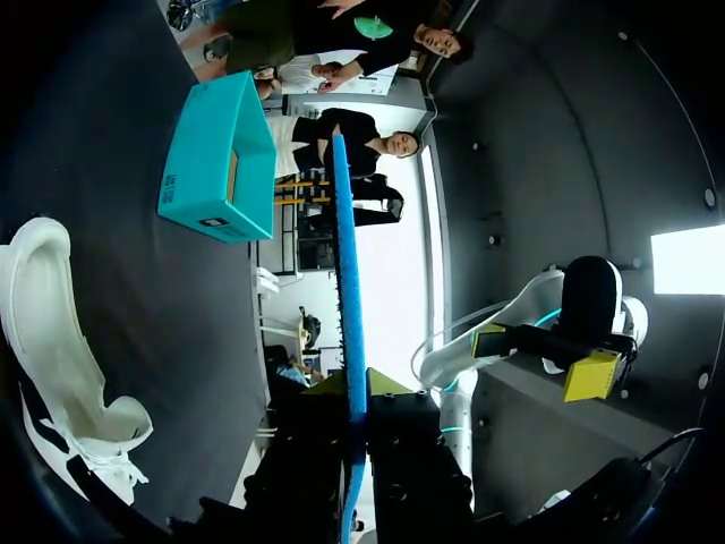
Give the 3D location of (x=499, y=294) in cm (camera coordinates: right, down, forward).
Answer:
(192.5, 22.7, 293.3)

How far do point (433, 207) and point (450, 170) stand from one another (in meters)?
0.70

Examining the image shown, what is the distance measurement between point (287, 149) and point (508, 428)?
153.53 inches

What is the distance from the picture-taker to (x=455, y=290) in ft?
10.20

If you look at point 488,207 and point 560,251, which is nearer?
point 560,251

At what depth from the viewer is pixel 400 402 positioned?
0.08 meters

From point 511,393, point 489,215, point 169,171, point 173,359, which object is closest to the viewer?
point 169,171

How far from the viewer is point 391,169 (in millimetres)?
3296

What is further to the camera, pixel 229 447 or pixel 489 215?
pixel 489 215

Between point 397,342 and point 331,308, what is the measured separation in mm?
1034

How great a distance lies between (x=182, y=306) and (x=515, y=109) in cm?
354.2

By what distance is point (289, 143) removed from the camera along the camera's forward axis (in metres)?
1.05

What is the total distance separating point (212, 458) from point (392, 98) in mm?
3869

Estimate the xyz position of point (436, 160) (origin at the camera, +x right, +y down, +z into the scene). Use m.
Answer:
(1.101, -1.698, 3.047)

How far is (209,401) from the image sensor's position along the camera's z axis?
1.341 feet

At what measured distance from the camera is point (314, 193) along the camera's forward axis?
2625 mm

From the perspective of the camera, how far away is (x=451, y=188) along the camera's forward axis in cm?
311.8

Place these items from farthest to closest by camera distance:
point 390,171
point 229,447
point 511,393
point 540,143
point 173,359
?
point 390,171 > point 511,393 > point 540,143 > point 229,447 > point 173,359

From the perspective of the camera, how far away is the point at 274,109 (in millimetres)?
2143

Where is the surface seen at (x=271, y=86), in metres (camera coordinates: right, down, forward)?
(-0.774, -1.657, 1.475)

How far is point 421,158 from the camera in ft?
10.64

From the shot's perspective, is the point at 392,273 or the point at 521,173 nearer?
the point at 521,173

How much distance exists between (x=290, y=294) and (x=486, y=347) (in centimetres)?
301.5
